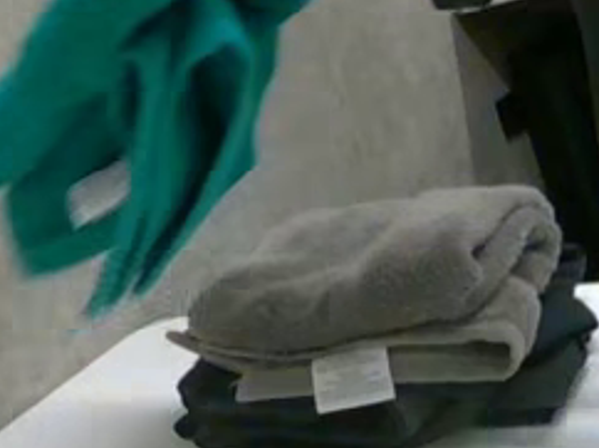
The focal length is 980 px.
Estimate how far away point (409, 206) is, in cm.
64.4
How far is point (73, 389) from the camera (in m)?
0.877
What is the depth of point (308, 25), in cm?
134.7
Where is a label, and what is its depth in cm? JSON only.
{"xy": [355, 377], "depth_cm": 56.0}
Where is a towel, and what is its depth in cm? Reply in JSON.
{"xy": [444, 268], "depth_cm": 53.7}
